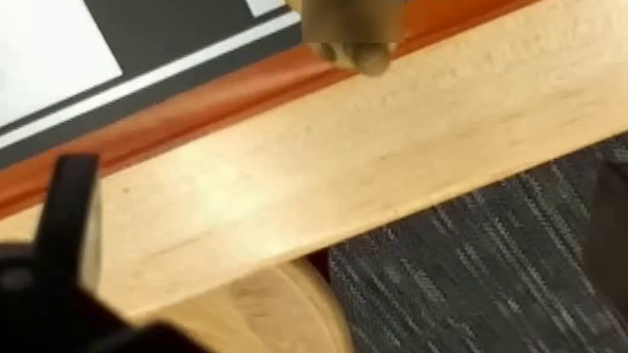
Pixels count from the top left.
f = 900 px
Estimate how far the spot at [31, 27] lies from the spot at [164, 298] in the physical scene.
10.8cm
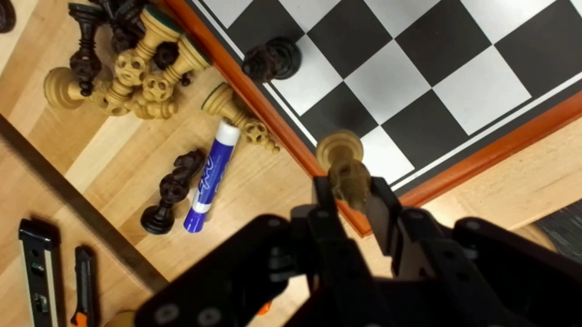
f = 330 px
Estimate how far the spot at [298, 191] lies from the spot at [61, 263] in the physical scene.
31.5cm
